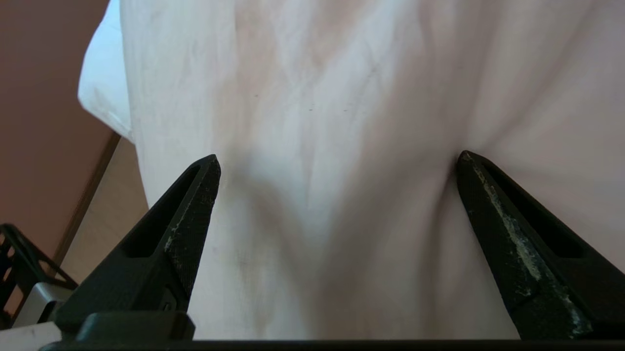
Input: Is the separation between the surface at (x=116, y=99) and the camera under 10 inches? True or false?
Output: false
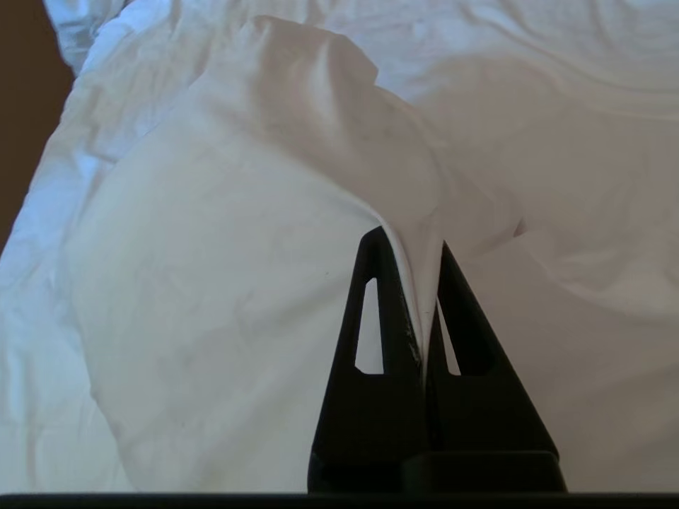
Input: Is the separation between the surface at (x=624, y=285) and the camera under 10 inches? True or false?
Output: false
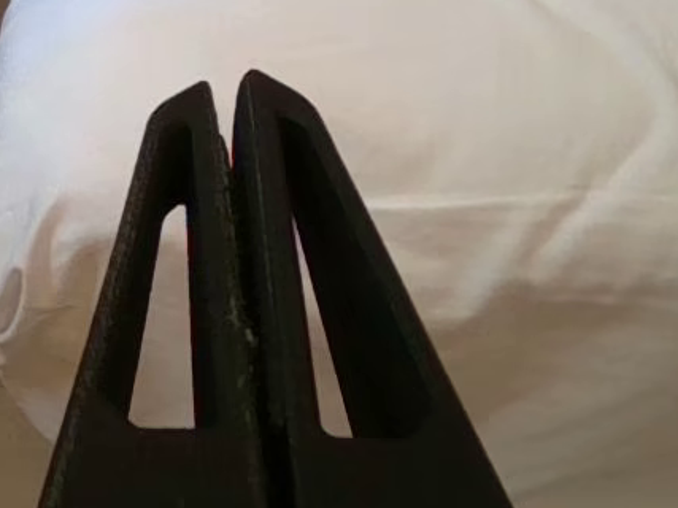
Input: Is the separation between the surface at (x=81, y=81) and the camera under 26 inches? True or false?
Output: true
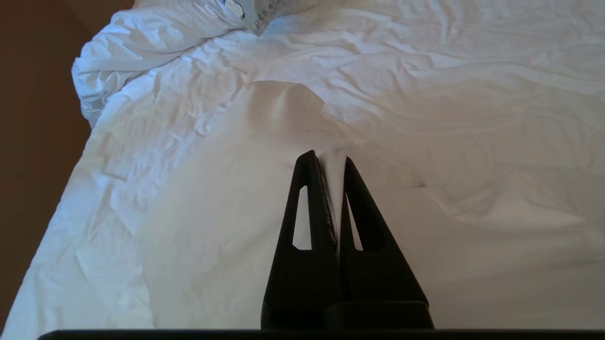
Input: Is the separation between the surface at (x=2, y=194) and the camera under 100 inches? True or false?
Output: true
